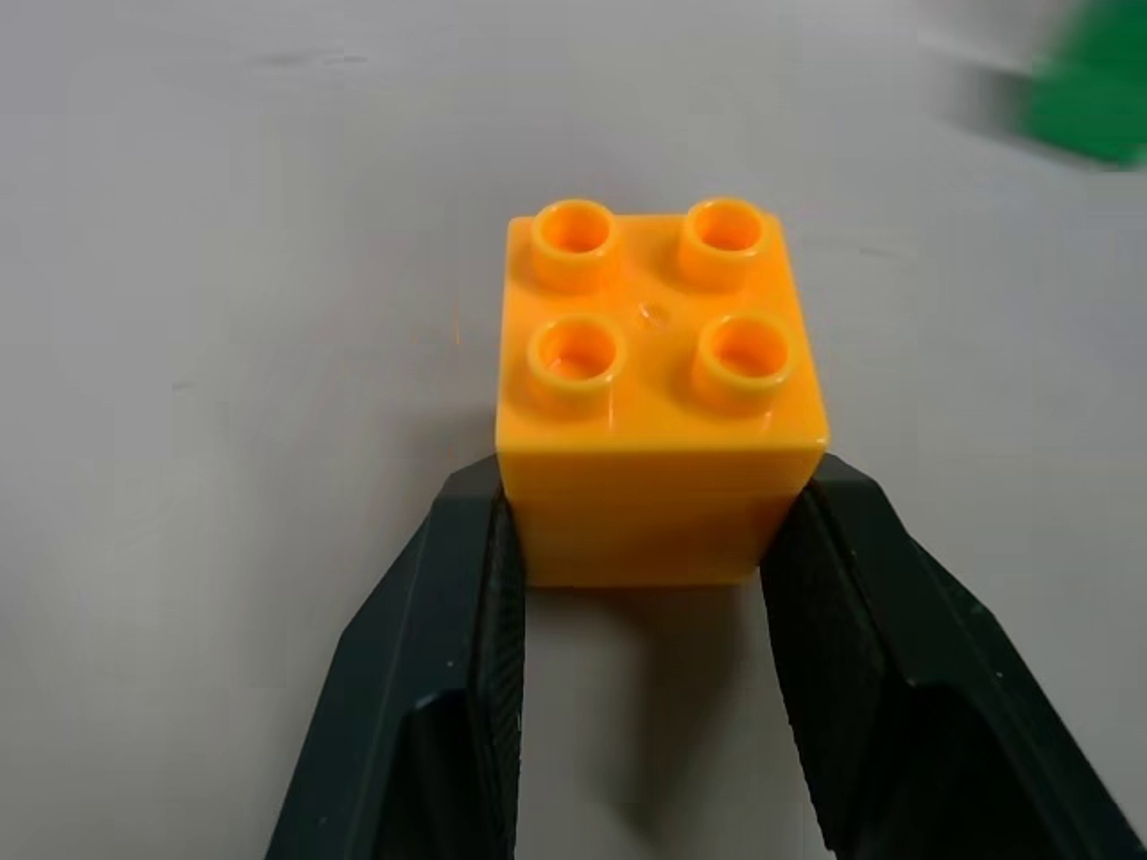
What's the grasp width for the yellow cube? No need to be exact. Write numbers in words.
three centimetres
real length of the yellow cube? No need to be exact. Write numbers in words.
five centimetres
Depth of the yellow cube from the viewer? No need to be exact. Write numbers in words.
seven centimetres
